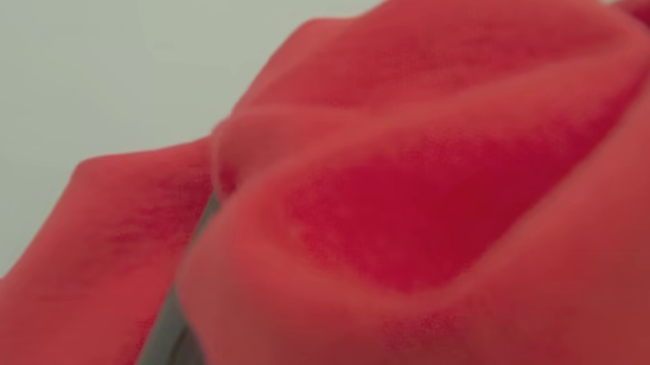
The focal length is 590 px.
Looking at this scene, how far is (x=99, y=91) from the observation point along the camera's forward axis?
20.37 inches

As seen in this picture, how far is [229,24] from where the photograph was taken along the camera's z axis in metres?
0.53

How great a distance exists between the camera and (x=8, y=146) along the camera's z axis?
20.12 inches

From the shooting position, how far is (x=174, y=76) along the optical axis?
1.753ft

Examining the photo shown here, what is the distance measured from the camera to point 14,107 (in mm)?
499

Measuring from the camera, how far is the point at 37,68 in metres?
0.49
